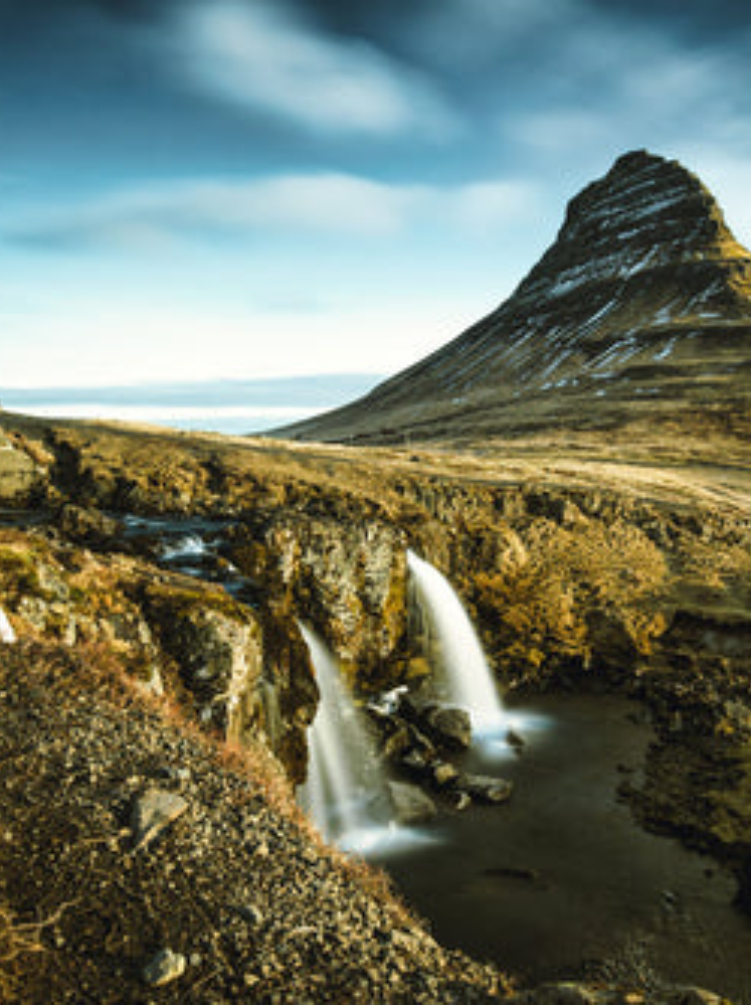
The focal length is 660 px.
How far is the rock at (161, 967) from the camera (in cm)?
461.9
